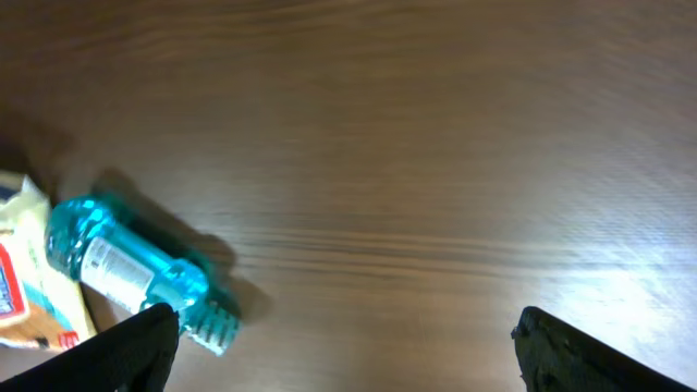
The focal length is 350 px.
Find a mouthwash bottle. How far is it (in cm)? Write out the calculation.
Location: (98, 252)
Edge pixels: (50, 217), (236, 329)
Span in the image = sqrt((236 - 50)**2 + (329 - 217)**2) = 217 px
Actual span ~ 17.5 cm
Depth = focal length * actual span / span in the image = 350 * 17.5 / 217 = 28.2 cm
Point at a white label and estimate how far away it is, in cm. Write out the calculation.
Location: (114, 273)
Edge pixels: (85, 255), (145, 293)
Span in the image = sqrt((145 - 85)**2 + (293 - 255)**2) = 71 px
Actual span ~ 5.7 cm
Depth = focal length * actual span / span in the image = 350 * 5.7 / 71 = 28.1 cm
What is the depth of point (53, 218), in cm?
28.3
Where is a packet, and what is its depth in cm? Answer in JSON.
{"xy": [45, 316], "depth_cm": 33.7}
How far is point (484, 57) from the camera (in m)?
0.191
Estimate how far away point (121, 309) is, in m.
0.350
